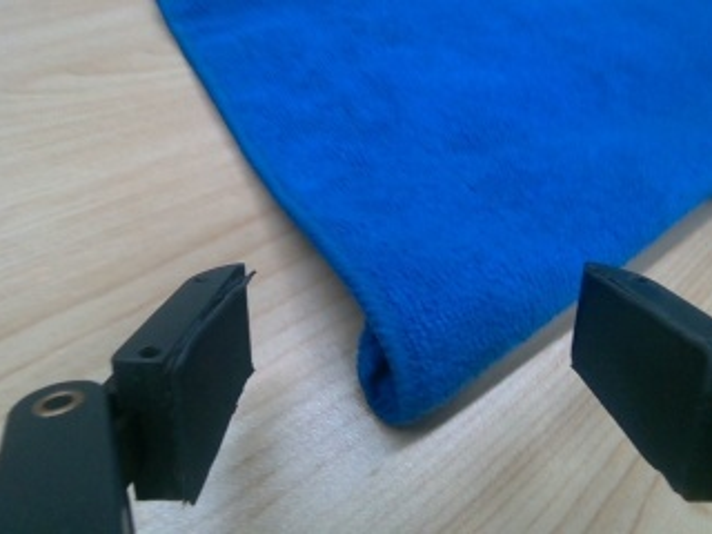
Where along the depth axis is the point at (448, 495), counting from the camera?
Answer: 11.4 centimetres
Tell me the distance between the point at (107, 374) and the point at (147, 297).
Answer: 2.4 centimetres
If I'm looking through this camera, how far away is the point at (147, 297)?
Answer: 13.7 centimetres
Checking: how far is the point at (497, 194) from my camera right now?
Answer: 16.2 centimetres
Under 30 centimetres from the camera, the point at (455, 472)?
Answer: yes
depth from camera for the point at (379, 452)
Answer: 11.8 centimetres
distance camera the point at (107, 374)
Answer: 12.4 centimetres
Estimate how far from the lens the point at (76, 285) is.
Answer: 13.8 centimetres
